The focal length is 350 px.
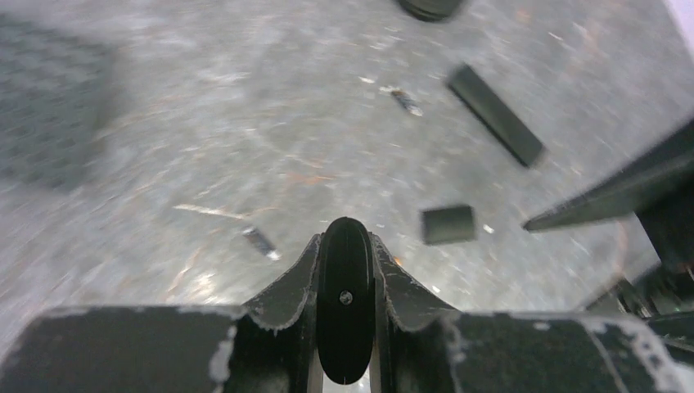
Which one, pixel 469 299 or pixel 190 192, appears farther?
pixel 469 299

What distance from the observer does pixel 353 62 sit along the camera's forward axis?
0.40 m

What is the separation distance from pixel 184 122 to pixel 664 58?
67.6 cm

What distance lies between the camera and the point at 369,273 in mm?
104

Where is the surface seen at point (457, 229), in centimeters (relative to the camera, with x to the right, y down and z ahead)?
(12.0, 3.8, 40.2)

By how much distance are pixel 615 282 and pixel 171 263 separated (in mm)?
538

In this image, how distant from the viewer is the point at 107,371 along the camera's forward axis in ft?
0.10

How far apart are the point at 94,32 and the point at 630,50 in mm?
682

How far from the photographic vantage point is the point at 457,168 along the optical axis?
419mm

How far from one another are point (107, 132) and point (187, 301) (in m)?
0.18

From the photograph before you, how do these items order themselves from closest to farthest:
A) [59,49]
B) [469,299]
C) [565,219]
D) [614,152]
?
[565,219] < [59,49] < [469,299] < [614,152]

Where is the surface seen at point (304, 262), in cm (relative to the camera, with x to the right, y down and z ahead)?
(-1.5, 2.1, 11.1)

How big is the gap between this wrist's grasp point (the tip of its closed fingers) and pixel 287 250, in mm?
223

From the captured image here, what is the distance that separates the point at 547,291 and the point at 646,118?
0.30 meters

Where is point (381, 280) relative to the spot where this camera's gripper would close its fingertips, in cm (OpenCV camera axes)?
(1.0, 0.3, -5.3)

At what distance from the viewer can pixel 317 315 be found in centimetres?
9.8

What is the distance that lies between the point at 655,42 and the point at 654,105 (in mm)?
100

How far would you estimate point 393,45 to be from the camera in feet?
1.36

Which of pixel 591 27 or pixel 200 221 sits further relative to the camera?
pixel 591 27

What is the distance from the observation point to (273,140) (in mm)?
367

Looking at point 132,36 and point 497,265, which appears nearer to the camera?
point 132,36

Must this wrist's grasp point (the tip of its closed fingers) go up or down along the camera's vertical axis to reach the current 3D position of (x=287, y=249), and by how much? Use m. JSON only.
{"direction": "down", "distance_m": 0.034}

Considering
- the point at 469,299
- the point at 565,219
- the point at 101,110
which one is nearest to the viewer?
the point at 565,219

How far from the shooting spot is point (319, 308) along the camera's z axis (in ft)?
0.33

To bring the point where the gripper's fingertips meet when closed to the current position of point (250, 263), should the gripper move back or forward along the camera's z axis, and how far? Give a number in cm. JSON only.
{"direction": "forward", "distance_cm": 20.0}

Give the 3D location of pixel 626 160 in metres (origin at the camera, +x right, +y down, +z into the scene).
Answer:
(0.384, -0.050, 0.489)

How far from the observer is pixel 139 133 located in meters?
0.34
